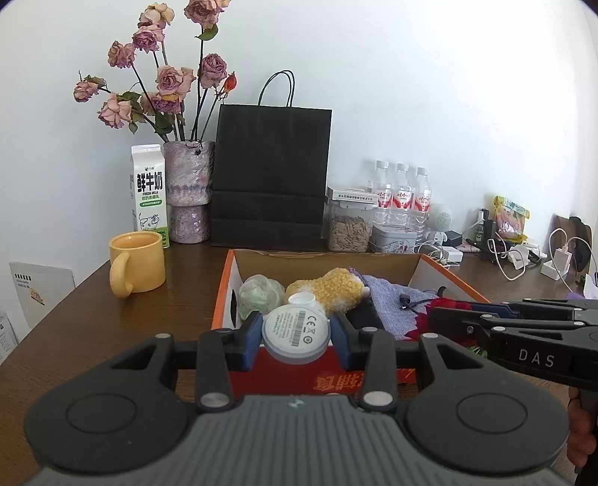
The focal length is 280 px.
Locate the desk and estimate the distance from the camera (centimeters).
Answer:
(75, 322), 28.9 centimeters

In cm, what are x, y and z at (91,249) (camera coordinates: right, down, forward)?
(-65.5, -0.1, 71.1)

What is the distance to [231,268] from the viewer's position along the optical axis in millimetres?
365

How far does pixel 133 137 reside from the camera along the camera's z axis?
0.624 meters

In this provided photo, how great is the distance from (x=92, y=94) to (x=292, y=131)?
1.612 feet

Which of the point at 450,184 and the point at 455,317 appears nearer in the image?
the point at 455,317

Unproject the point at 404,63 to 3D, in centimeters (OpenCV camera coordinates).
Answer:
(30.2, -52.5, 61.7)

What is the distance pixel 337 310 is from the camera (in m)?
0.329

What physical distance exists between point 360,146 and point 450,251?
0.363 meters

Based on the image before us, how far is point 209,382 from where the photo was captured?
0.065 m

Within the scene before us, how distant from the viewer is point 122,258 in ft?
1.138

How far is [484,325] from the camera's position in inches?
5.22

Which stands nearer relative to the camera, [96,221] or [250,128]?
[250,128]

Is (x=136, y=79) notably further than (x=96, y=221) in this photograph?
No

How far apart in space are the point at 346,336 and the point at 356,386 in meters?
0.172

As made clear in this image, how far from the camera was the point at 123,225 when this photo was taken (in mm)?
700

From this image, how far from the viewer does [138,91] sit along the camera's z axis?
0.565 m

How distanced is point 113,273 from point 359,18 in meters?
0.834

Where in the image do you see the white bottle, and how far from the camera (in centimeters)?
(295,331), 12.8 centimeters
